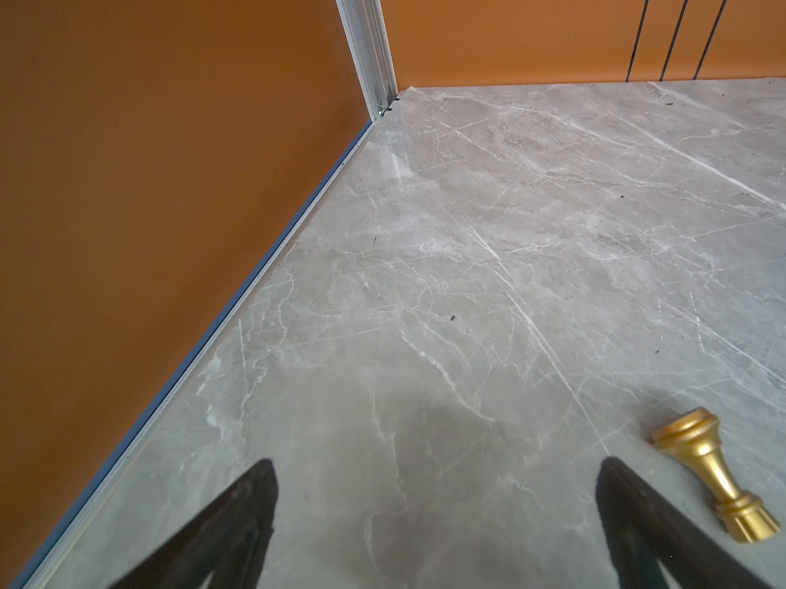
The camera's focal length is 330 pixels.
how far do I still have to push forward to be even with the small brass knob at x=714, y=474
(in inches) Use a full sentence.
The approach-axis offset between the TCP and the small brass knob at x=714, y=474 is 1.3 in.
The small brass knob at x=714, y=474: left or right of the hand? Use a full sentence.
The lateral correction needed for the small brass knob at x=714, y=474 is to the right.
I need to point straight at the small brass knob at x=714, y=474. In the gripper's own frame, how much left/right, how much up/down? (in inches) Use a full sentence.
The in-plane displacement from the gripper axis to the small brass knob at x=714, y=474 amounts to 4.8 in right and 1.9 in down.
